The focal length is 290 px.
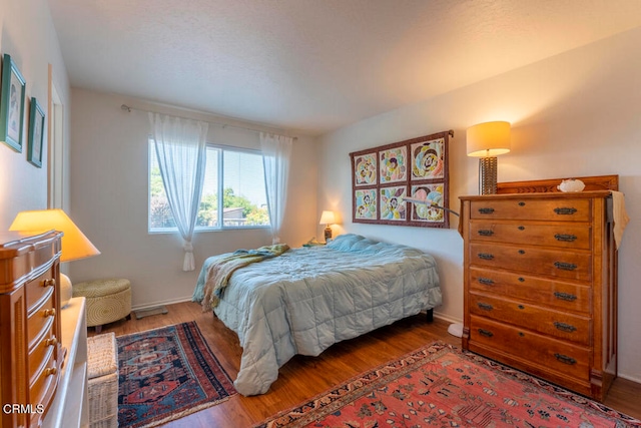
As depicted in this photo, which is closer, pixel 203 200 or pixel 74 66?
pixel 74 66

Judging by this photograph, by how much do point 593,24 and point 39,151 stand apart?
368 cm

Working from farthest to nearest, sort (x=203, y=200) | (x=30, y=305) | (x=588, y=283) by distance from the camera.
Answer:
(x=203, y=200), (x=588, y=283), (x=30, y=305)

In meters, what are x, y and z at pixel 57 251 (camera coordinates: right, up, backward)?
(-0.84, -0.12, -0.92)

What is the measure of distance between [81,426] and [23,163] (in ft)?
3.97

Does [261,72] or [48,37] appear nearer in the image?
[48,37]

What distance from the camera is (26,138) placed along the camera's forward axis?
1.43 meters

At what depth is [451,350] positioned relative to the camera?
2453mm

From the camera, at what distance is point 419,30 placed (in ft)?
6.78

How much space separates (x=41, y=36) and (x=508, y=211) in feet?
10.9

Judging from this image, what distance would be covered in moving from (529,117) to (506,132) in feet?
1.20

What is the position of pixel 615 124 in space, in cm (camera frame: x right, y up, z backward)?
(219, 66, -213)

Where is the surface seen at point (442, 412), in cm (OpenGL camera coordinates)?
(73, -118, -171)

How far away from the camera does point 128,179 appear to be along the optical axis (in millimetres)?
3383

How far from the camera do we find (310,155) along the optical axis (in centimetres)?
496

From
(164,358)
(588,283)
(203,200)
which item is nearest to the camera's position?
(588,283)

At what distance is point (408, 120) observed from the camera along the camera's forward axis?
11.7 ft

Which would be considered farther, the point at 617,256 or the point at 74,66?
the point at 74,66

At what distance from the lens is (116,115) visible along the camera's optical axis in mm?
3303

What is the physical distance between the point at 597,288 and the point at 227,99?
12.1 ft

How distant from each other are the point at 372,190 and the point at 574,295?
2.45 metres

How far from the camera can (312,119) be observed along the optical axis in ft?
13.5

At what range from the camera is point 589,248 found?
1835mm
